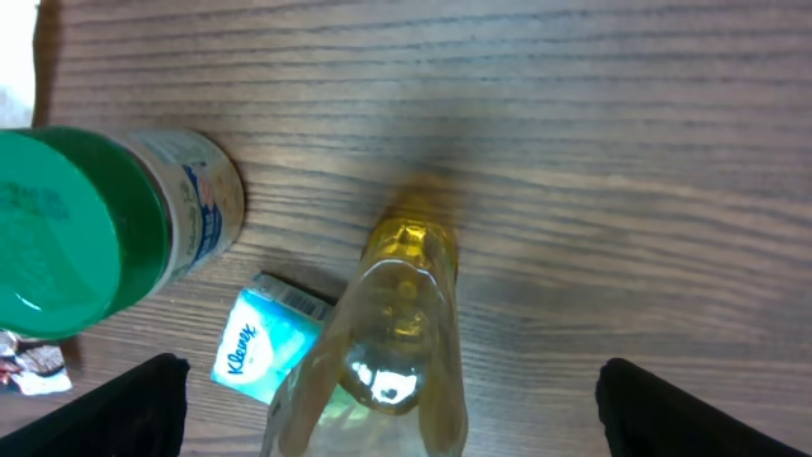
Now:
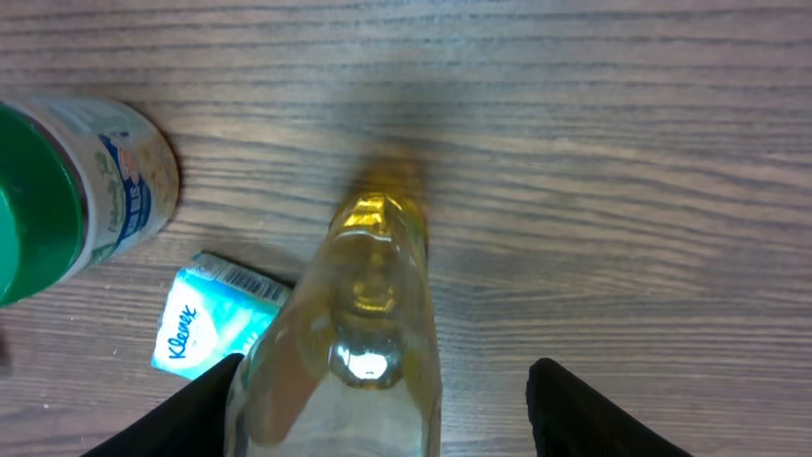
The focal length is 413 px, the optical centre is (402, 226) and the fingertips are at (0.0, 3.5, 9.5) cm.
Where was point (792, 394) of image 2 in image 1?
out of view
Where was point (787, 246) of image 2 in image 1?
out of view
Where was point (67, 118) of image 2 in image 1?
[159, 151]
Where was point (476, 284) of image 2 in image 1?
[523, 316]
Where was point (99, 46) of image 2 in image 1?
[181, 82]
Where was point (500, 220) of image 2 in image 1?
[550, 253]
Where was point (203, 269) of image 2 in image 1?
[263, 290]
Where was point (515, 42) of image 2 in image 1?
[572, 81]
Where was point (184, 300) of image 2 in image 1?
[245, 318]
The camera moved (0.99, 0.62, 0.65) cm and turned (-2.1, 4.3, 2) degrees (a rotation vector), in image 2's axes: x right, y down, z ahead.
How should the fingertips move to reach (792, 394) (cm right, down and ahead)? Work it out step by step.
Same point in image 1: out of view, so can't triangulate
Estimated depth ≈ 21.8 cm
Right of the camera ≈ 20.8 cm
Down from the camera ≈ 8.9 cm
From the fingertips = (right, down, depth) − fingertips = (20.8, 8.9, 21.8) − (0.0, 3.5, 9.5) = (20.8, 5.4, 12.3) cm
Between the fingers? no
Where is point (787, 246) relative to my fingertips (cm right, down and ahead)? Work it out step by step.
Same point in image 1: out of view, so can't triangulate
Estimated depth ≈ 19.5 cm
Right of the camera ≈ 18.4 cm
Down from the camera ≈ 1.0 cm
From the fingertips = (right, down, depth) − fingertips = (18.4, 1.0, 19.5) − (0.0, 3.5, 9.5) = (18.4, -2.5, 10.0) cm
Between the fingers? no
